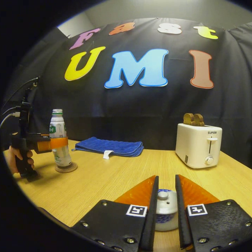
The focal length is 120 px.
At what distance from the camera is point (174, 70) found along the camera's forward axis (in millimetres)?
512

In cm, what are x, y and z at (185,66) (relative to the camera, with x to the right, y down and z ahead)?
(30.4, -40.1, 49.6)

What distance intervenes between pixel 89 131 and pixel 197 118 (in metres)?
0.607

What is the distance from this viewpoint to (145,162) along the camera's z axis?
0.386m

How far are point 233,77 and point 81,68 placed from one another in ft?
3.324

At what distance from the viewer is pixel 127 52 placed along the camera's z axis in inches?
23.66

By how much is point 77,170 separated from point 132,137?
36.0cm

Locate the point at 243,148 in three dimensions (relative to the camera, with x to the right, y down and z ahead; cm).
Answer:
(56.1, 12.9, 30.8)

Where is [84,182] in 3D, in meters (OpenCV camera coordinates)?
(-0.124, 0.161, 0.251)

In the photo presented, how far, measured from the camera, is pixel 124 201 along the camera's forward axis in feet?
0.255

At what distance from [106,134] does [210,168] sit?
1.842ft

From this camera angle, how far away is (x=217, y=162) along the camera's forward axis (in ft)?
0.846

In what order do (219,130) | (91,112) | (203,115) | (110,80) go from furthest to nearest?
(91,112), (110,80), (203,115), (219,130)

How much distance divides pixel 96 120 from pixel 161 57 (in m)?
0.579

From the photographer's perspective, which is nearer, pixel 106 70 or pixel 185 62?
pixel 185 62

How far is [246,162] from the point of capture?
0.880 ft

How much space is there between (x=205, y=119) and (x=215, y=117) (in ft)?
0.218

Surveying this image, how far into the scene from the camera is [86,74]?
2.185ft

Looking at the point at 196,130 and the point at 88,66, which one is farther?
the point at 88,66

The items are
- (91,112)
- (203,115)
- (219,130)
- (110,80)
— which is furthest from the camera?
(91,112)

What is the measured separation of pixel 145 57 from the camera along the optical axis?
1.841ft

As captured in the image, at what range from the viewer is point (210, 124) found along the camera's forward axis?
46.8cm
